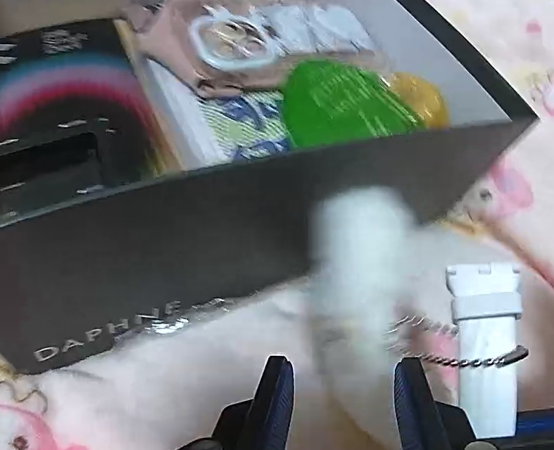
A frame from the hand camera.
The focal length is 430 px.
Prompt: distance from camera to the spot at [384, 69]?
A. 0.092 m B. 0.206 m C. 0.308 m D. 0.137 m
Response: C

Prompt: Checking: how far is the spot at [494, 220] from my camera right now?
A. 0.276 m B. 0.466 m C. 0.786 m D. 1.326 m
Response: A

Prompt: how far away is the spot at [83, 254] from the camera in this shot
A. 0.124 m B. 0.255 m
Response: A

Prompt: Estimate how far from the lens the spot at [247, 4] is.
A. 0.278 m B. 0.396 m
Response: A

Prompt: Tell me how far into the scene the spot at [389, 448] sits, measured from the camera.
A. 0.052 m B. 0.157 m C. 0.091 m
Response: B

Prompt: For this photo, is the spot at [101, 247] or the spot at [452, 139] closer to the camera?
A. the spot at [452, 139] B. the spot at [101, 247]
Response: B

